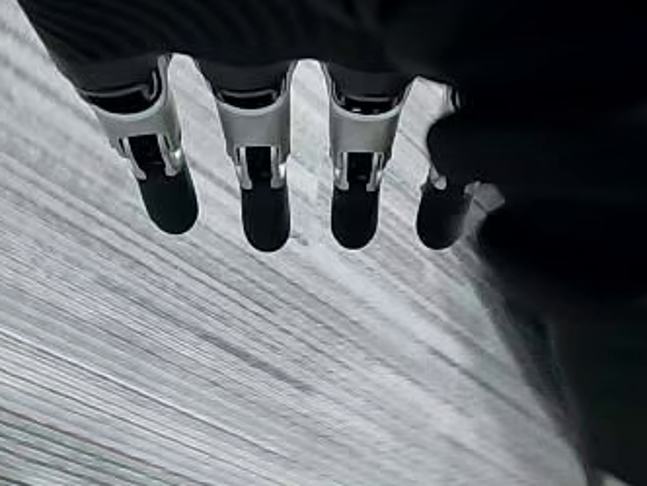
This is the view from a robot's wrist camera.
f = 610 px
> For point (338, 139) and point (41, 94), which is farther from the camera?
Point (41, 94) sits farther back.
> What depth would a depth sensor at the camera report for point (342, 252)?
Estimated at 0.697 m.
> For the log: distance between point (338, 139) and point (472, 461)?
It's about 0.646 m.
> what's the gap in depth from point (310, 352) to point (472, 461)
Looks like 0.125 m.
